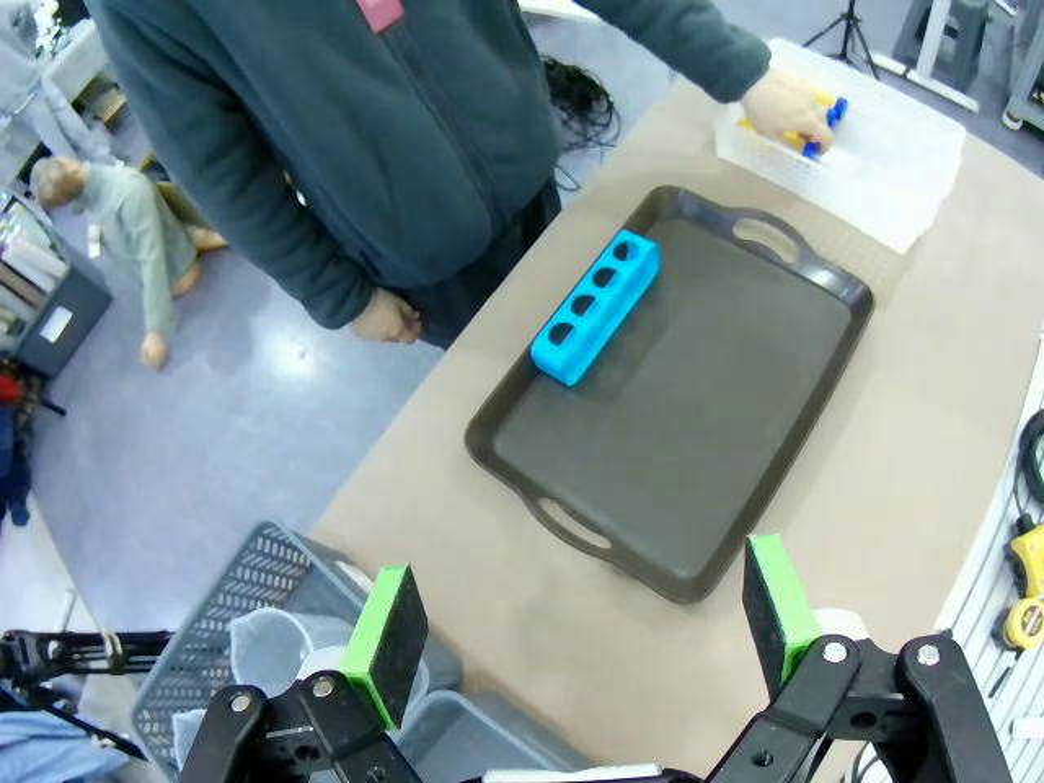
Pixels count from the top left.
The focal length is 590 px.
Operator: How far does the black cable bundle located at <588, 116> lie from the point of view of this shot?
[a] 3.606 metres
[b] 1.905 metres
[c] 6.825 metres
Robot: b
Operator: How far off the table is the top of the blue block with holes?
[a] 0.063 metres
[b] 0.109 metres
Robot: a
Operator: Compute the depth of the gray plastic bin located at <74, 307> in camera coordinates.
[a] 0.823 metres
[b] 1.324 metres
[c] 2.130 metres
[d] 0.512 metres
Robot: c
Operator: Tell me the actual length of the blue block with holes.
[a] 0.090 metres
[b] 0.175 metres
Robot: b
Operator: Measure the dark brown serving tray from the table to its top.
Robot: 0.017 metres
